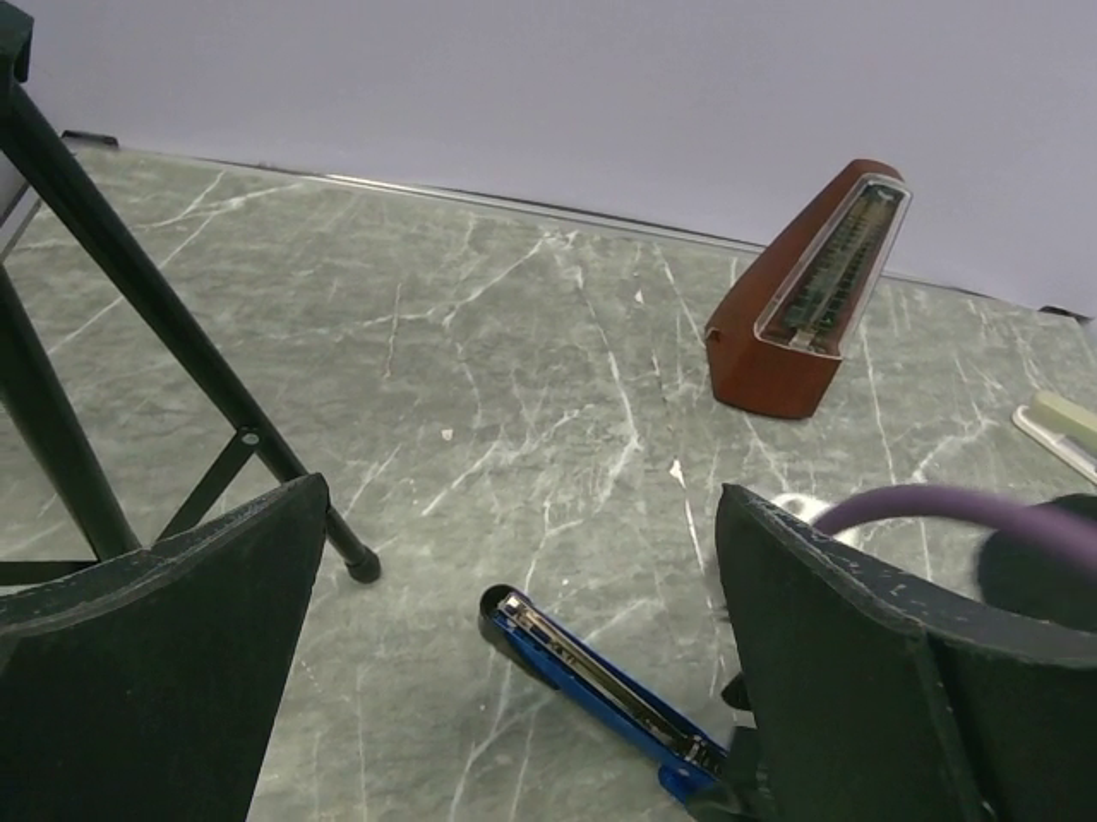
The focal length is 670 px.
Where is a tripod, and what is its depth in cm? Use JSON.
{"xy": [31, 394], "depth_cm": 23.3}
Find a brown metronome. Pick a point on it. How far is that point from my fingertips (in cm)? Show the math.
Where the fingertips would meet: pixel (519, 495), depth ≈ 14.9 cm
Brown metronome: pixel (779, 333), depth ≈ 53.4 cm
Ahead = object depth - fingertip depth = 53.4 - 14.9 = 38.5 cm
Right of the fingertips ≈ 19.1 cm
Down from the fingertips ≈ -8.3 cm
Total distance = sqrt(ahead^2 + right^2 + down^2) = sqrt(38.5^2 + 19.1^2 + (-8.3)^2) = 43.8 cm
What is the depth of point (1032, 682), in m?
0.050
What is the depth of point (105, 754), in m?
0.077
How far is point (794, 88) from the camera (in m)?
0.620
